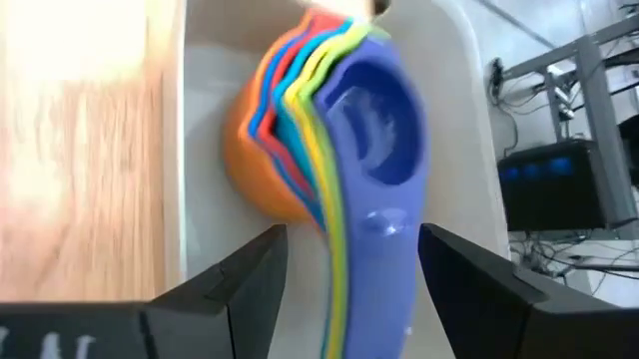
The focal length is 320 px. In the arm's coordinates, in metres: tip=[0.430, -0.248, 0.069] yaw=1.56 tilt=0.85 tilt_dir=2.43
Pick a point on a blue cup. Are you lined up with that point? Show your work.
Blue cup: at (379, 119)
Going straight down, the gripper lands at: (351, 236)
Error right in the image ≈ 0.006 m
Error up in the image ≈ 0.041 m
Image right, in the arm's axes = (cos(yaw), sin(yaw)) = (cos(1.56), sin(1.56)) = (0.011, 1.000)
Image up, in the arm's axes = (-sin(yaw), cos(yaw)) = (-1.000, 0.011)
Move = error right · image right + error up · image up = 0.006 · (0.011, 1.000) + 0.041 · (-1.000, 0.011) = (-0.041, 0.006) m
Target = tip + move = (0.430, -0.248) + (-0.041, 0.006) = (0.389, -0.242) m
Length of the move = √((-0.041)² + 0.006²) = 0.041 m
Lined up (within 0.02 m)? 0.041 ≥ 0.02, so no
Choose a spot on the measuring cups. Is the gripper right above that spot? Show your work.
Measuring cups: at (329, 150)
Going straight down, the gripper lands at: (351, 236)
Error right in the image ≈ -0.016 m
Error up in the image ≈ 0.025 m
Image right, in the arm's axes = (cos(yaw), sin(yaw)) = (cos(1.56), sin(1.56)) = (0.011, 1.000)
Image up, in the arm's axes = (-sin(yaw), cos(yaw)) = (-1.000, 0.011)
Move = error right · image right + error up · image up = -0.016 · (0.011, 1.000) + 0.025 · (-1.000, 0.011) = (-0.025, -0.016) m
Target = tip + move = (0.430, -0.248) + (-0.025, -0.016) = (0.405, -0.264) m
Length of the move = √((-0.025)² + (-0.016)²) = 0.030 m
Lined up (within 0.02 m)? 0.030 ≥ 0.02, so no
